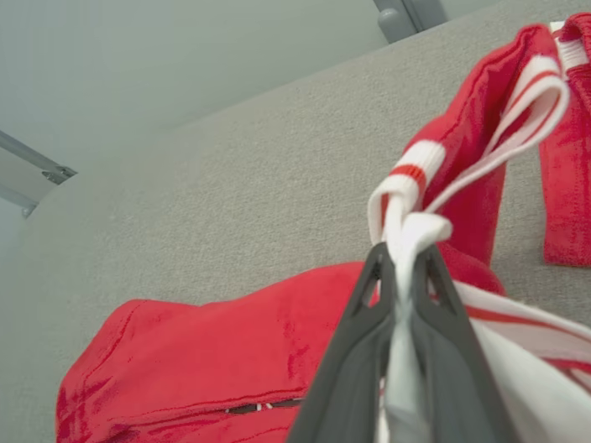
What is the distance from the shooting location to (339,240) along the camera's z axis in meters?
0.266

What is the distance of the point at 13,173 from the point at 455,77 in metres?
1.153

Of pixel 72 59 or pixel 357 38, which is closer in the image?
pixel 357 38

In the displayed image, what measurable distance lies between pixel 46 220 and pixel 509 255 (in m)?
0.617

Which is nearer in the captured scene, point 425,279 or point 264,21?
point 425,279

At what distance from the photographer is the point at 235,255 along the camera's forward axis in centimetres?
32.4

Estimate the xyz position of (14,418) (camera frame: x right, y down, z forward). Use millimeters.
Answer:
(-251, 179, 425)

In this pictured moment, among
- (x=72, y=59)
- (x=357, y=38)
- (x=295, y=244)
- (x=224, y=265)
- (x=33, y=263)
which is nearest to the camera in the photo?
(x=295, y=244)

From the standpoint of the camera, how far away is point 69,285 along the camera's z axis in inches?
18.70

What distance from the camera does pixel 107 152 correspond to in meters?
1.089

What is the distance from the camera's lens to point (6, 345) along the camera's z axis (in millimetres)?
508

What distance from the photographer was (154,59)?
80.7cm

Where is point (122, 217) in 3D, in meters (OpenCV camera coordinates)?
(-0.176, -0.004, 0.478)

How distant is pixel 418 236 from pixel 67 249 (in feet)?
1.712

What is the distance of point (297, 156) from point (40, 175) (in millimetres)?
1055

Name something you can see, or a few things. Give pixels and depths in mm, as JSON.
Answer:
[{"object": "garment", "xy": [422, 230], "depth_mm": 87}]

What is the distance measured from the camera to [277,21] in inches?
26.97

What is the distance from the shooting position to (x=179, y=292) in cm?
34.6
